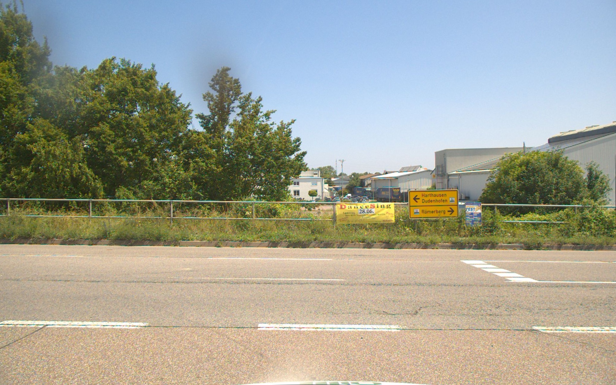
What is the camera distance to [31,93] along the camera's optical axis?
2295 centimetres

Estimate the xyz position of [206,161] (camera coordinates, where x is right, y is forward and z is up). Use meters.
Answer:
(-4.28, 20.80, 1.08)

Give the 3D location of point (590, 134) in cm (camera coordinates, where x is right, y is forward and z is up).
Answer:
(3173, 5929, 600)

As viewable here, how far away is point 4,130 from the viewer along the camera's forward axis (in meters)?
21.0

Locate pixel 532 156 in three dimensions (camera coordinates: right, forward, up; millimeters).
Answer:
(13450, 31795, 1957)

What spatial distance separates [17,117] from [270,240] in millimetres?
12783

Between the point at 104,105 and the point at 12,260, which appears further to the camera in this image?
the point at 104,105

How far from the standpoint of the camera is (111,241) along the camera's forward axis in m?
16.0

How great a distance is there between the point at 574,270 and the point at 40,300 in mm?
9893

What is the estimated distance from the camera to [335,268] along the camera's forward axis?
1071 centimetres

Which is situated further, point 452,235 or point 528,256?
point 452,235

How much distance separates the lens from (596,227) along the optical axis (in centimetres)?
1883

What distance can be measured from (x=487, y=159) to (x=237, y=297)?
222 feet

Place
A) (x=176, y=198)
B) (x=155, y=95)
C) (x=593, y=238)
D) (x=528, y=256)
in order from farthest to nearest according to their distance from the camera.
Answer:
(x=155, y=95) → (x=176, y=198) → (x=593, y=238) → (x=528, y=256)

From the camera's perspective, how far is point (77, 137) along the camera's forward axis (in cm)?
2330

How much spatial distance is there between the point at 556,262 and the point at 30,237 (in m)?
15.0

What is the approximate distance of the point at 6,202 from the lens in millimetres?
20850

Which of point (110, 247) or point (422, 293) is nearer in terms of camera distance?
point (422, 293)

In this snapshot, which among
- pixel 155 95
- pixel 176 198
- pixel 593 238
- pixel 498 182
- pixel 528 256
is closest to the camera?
pixel 528 256

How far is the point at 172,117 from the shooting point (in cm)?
2255

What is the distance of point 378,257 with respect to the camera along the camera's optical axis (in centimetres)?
1306

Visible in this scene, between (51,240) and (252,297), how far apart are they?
11.1 meters

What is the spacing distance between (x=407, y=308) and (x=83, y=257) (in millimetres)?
8376
